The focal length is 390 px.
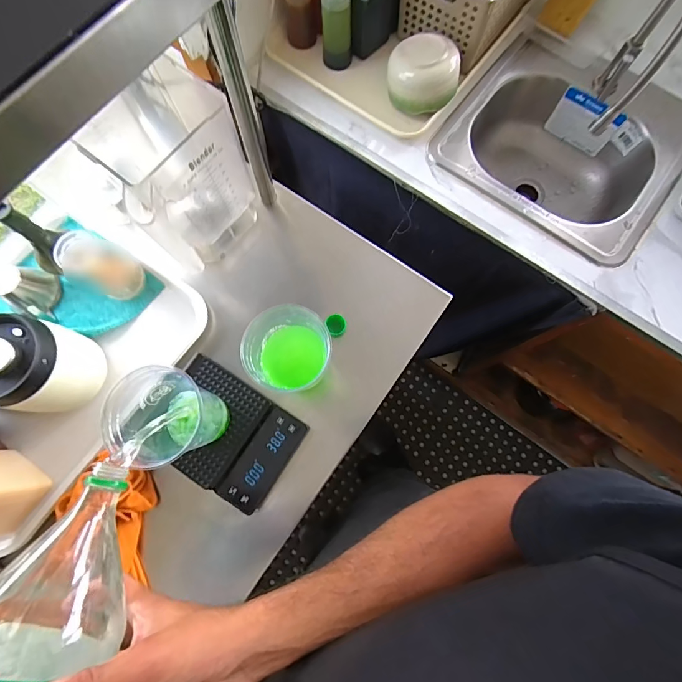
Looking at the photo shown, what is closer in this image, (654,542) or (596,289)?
(654,542)

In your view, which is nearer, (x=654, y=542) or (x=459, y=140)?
(x=654, y=542)

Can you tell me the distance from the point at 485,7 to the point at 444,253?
37.8 centimetres

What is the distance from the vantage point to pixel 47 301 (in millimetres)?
554

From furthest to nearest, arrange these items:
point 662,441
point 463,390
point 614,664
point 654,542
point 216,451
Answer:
point 463,390
point 662,441
point 216,451
point 654,542
point 614,664

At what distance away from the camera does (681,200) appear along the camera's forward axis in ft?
1.95

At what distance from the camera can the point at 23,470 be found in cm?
49.1

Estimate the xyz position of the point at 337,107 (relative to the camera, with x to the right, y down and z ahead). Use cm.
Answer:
(-0.5, -41.0, 67.0)

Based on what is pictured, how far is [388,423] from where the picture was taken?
131.9 cm

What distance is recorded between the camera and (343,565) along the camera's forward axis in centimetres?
31.5

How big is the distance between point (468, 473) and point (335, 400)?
2.080 ft

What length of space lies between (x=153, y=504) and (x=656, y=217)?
847mm

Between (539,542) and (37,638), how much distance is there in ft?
1.24

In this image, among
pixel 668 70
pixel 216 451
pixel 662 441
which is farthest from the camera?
pixel 662 441

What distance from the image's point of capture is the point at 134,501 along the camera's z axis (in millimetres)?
500

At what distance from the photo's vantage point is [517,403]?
1.25 meters

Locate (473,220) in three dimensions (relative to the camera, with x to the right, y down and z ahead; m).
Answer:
(0.213, -0.195, 0.621)

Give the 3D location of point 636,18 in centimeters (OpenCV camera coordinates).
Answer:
(48.5, -53.0, 61.3)

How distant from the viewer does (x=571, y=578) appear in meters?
0.20

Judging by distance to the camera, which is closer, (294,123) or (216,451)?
(216,451)

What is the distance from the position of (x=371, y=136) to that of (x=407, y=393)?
34.81 inches

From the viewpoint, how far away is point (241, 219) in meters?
0.58

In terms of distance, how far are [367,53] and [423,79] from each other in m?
0.16
